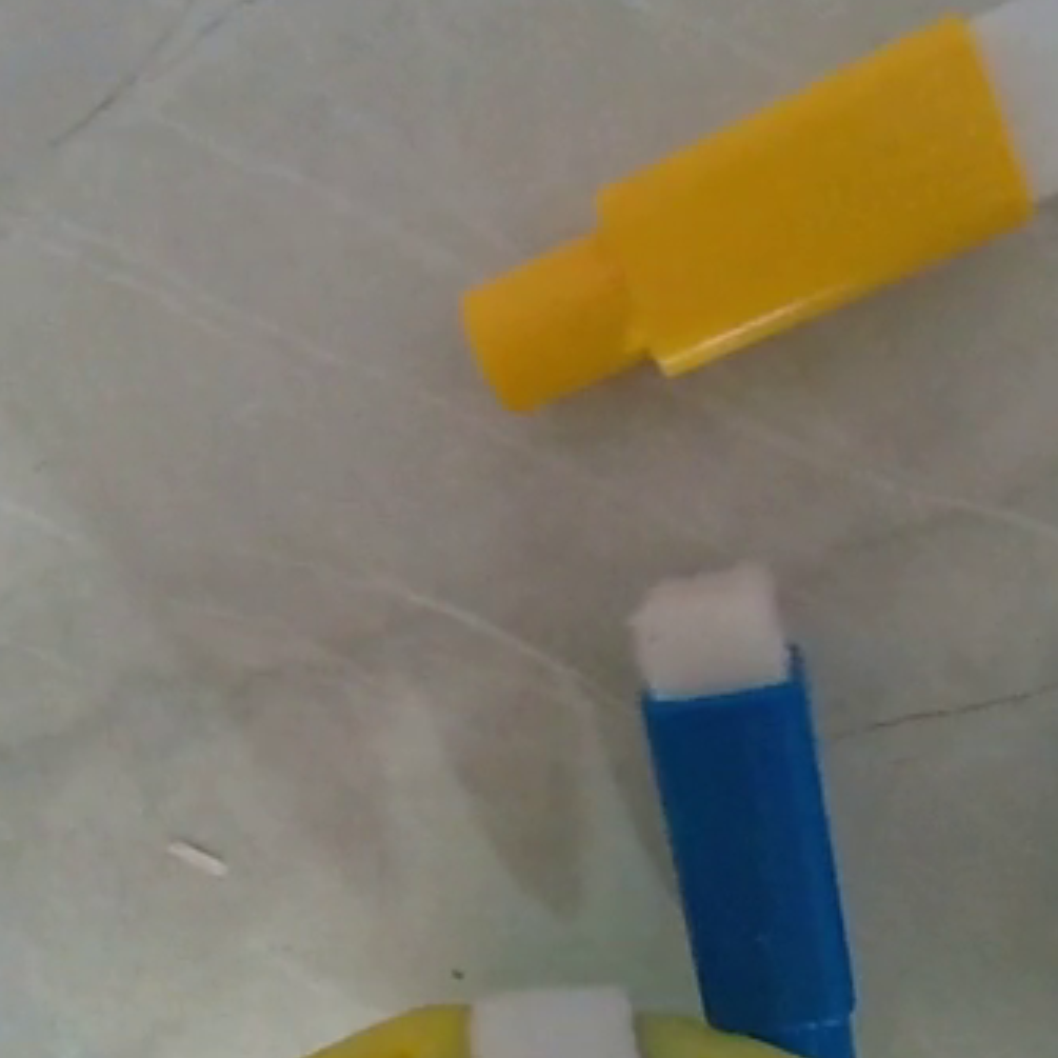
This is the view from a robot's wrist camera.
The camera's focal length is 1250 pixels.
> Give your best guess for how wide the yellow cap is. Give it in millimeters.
11mm
